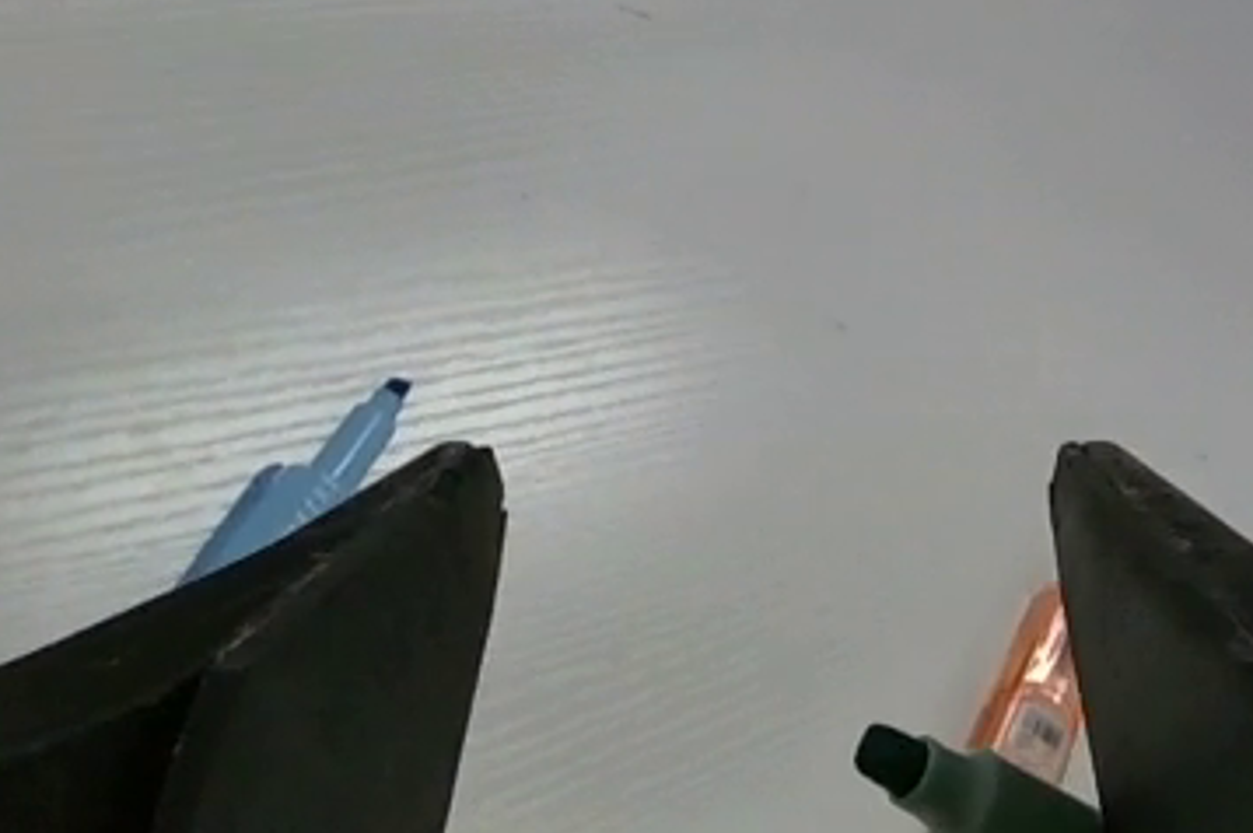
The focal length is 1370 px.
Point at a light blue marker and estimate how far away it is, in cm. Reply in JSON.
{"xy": [281, 495], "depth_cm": 28.1}
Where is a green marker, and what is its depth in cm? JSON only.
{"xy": [999, 824], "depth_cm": 12.8}
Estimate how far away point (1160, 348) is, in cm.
45.4
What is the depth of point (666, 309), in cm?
35.9
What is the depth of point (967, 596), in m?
0.376
